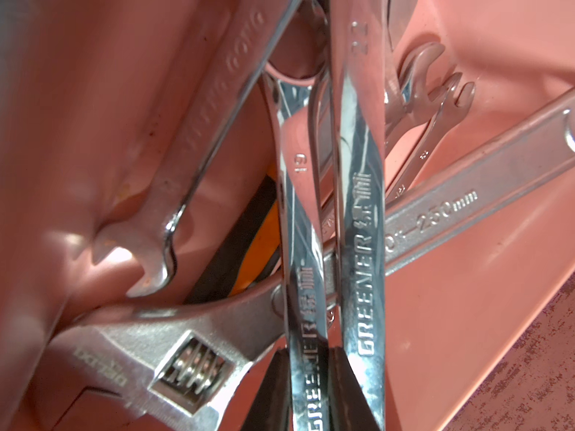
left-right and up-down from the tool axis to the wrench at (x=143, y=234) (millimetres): left: 58 and up: 45
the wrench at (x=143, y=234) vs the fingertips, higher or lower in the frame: higher
